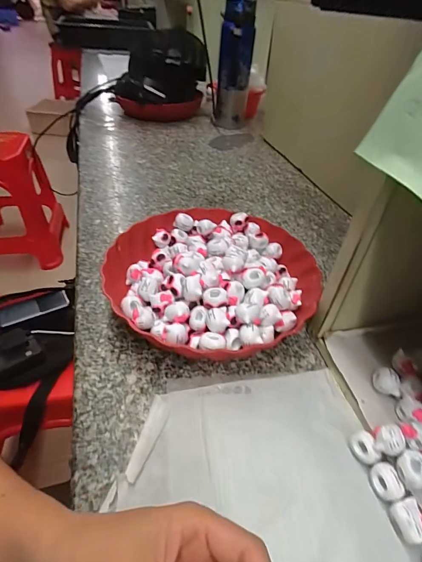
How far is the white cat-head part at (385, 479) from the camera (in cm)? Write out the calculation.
Edge pixels: (376, 463), (395, 501)
Real size ~ 3.3 cm
Size in the image = sqrt((395 - 376)**2 + (501 - 463)**2) = 42 px
Focal length ~ 340 px
Distance from the camera = focal length * real size / size in the image = 340 * 3.3 / 42 = 26.7 cm
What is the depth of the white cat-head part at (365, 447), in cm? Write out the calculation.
Edge pixels: (356, 432), (372, 465)
Real size ~ 3.0 cm
Size in the image = sqrt((372 - 356)**2 + (465 - 432)**2) = 37 px
Distance from the camera = focal length * real size / size in the image = 340 * 3.0 / 37 = 27.6 cm
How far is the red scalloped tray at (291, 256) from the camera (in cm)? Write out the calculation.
Edge pixels: (101, 284), (322, 284)
Real size ~ 26.0 cm
Size in the image = 322 - 101 = 221 px
Distance from the camera = focal length * real size / size in the image = 340 * 26.0 / 221 = 40.0 cm
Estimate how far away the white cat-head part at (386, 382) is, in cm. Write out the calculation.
Edge pixels: (386, 367), (386, 395)
Real size ~ 2.6 cm
Size in the image = 395 - 367 = 28 px
Distance from the camera = focal length * real size / size in the image = 340 * 2.6 / 28 = 31.6 cm
